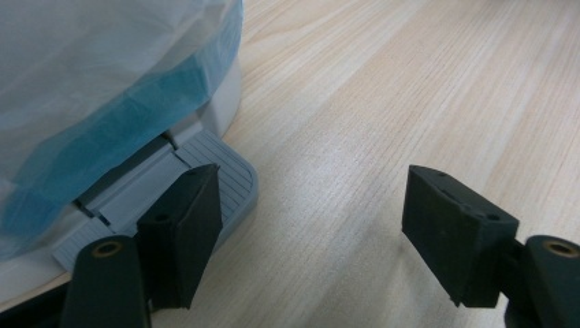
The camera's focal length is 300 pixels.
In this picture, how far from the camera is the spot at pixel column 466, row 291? About 6.5 centimetres
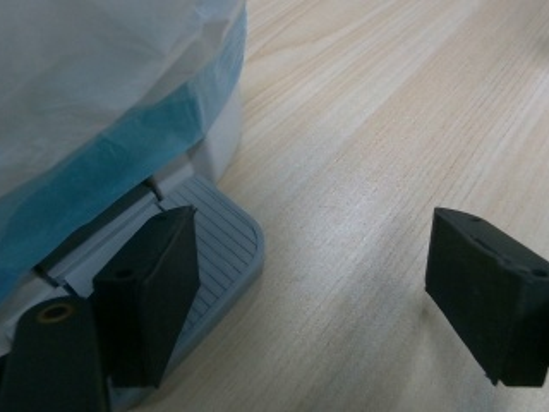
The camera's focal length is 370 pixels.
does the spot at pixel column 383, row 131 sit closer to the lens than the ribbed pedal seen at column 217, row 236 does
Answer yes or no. No
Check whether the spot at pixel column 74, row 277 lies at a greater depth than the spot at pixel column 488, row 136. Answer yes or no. No
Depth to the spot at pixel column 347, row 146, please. About 14.9 centimetres
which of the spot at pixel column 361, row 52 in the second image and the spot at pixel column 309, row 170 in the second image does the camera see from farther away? The spot at pixel column 361, row 52 in the second image
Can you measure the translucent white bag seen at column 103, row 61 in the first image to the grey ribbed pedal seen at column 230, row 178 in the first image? About 6.6 centimetres
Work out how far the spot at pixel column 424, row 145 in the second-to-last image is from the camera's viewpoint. About 13.9 centimetres
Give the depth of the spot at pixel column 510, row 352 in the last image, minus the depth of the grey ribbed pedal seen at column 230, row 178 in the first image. -5.2 centimetres
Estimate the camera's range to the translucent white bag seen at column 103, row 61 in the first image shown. About 5.9 centimetres
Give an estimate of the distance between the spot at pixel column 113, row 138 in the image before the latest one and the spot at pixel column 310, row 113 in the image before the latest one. About 9.0 centimetres
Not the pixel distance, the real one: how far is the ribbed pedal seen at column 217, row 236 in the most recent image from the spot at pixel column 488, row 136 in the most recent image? About 11.5 centimetres
